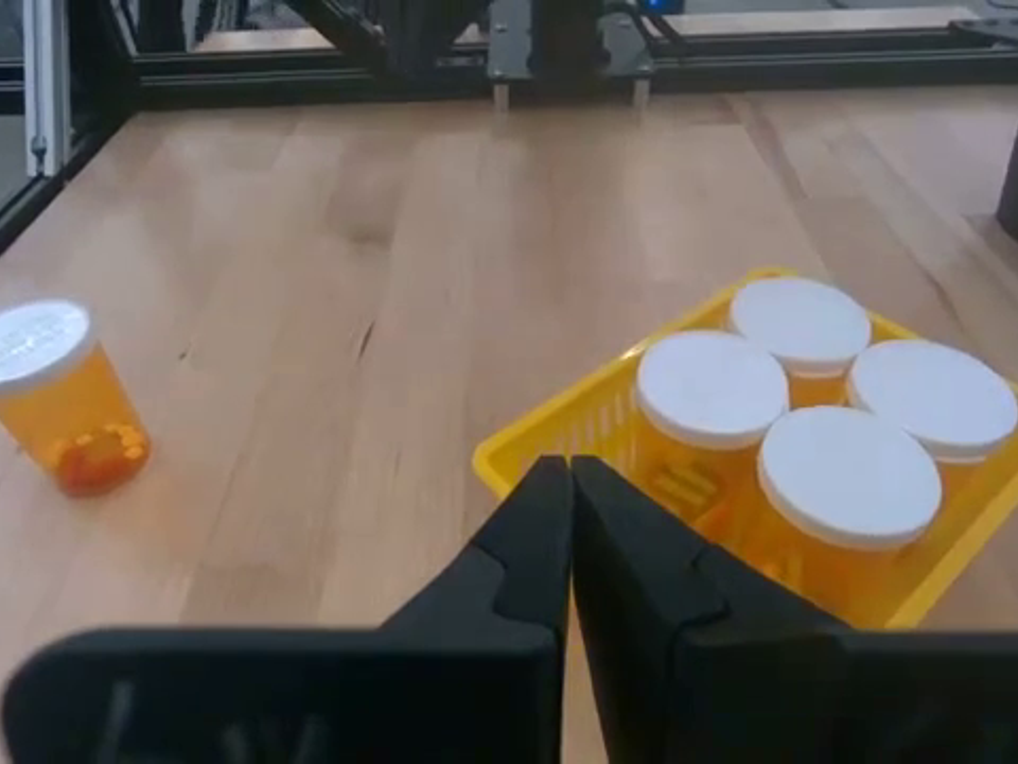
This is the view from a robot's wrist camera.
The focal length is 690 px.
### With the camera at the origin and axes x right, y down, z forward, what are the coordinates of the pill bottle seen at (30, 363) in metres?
[-0.162, -0.006, 0.233]

